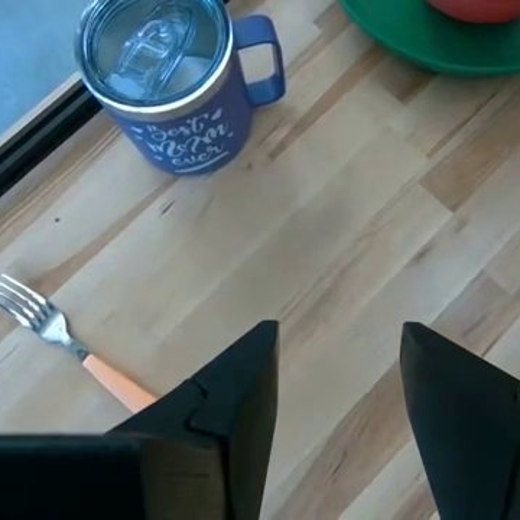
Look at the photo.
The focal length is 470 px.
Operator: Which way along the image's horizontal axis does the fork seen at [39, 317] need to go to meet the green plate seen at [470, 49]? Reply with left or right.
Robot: right
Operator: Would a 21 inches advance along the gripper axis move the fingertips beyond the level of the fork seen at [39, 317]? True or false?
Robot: true
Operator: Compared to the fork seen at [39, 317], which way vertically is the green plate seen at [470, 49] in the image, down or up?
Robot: up
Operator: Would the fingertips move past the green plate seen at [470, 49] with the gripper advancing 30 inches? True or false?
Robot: true
